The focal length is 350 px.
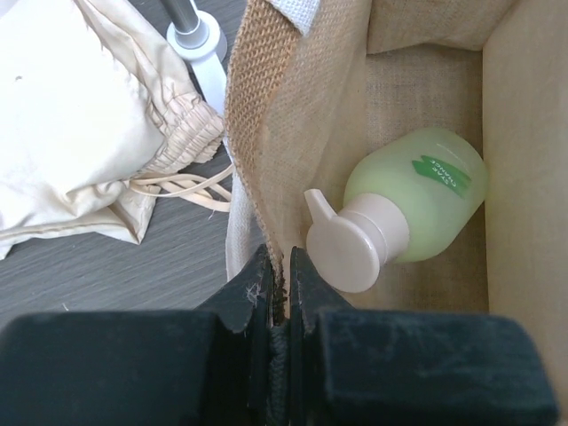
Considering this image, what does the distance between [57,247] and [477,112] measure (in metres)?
0.450

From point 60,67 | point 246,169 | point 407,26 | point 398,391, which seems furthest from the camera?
point 407,26

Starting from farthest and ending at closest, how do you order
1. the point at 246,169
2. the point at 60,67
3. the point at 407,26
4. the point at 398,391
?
the point at 407,26
the point at 60,67
the point at 246,169
the point at 398,391

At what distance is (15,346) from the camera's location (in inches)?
1.25

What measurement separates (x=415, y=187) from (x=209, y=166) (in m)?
0.210

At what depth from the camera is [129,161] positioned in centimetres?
28.2

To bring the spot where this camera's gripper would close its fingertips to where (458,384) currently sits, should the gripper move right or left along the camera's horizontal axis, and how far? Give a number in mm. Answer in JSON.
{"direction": "right", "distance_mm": 17}

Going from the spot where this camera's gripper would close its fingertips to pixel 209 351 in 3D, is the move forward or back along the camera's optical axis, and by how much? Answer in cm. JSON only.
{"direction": "back", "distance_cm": 11.5}

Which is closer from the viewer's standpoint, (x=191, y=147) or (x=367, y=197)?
(x=367, y=197)

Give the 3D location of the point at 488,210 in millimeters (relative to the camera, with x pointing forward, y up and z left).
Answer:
(295, 3, -175)

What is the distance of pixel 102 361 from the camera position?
3.1 centimetres

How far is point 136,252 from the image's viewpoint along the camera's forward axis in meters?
0.356

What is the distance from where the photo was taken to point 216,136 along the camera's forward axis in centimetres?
32.2

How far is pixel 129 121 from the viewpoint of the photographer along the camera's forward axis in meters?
0.265

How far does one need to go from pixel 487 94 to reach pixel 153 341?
354 millimetres

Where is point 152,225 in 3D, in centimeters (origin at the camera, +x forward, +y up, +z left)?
(35.7, -1.2, 13.6)

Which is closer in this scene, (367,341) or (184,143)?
(367,341)

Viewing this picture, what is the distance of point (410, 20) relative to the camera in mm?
275

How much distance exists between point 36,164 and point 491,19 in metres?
0.377

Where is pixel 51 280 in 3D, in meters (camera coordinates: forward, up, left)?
(0.362, -0.070, 0.244)

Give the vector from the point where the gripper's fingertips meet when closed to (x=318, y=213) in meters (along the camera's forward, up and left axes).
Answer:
(0.050, 0.018, -0.022)

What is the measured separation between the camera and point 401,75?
1.143ft

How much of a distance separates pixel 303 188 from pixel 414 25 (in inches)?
7.31

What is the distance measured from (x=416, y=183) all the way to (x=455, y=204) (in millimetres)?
39

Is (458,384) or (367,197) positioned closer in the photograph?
(458,384)

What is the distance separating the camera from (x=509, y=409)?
2.9 cm

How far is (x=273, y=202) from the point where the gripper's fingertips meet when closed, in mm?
26
